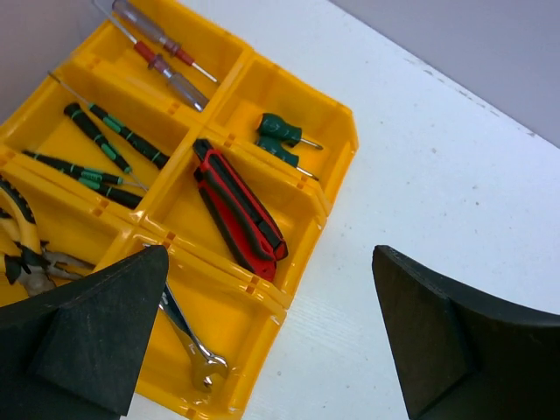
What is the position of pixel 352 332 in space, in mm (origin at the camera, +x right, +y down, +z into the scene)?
(85, 145, 417)

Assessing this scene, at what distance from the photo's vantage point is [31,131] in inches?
13.64

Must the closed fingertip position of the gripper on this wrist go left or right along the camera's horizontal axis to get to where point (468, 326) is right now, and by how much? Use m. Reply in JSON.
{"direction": "right", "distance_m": 0.046}

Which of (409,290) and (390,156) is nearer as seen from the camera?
(409,290)

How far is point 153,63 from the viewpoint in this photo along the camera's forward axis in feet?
1.29

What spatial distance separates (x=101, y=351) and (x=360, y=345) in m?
0.37

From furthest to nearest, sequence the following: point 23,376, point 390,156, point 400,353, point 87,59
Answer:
point 390,156 > point 87,59 > point 400,353 > point 23,376

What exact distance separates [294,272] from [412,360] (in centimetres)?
26.8

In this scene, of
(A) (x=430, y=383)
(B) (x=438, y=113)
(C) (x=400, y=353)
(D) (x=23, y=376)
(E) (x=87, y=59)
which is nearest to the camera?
(D) (x=23, y=376)

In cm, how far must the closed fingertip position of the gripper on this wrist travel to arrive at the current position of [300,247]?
23.4

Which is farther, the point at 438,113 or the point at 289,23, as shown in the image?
the point at 438,113

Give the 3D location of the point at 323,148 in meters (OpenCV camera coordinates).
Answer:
(0.056, -0.091, 0.468)

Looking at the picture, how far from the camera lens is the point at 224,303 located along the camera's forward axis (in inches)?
14.95

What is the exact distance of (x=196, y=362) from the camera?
13.84 inches

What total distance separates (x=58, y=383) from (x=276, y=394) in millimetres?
336

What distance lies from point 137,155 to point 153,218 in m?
0.11

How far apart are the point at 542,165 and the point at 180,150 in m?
0.64

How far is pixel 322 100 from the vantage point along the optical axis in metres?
0.41

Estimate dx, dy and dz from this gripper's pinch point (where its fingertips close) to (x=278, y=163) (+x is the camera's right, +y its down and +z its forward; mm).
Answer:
(2, -70, 210)

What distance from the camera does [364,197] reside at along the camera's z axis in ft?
1.56

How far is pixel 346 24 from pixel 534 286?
20.28 inches

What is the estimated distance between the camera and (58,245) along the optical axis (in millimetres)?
341

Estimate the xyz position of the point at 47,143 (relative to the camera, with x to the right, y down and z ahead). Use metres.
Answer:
(-0.255, -0.077, 0.368)

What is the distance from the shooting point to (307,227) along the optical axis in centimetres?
39.0

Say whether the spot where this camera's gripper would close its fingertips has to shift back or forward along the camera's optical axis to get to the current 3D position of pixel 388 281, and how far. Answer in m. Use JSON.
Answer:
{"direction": "back", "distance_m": 0.020}

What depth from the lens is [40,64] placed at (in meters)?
0.38

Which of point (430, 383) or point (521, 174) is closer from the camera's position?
point (430, 383)
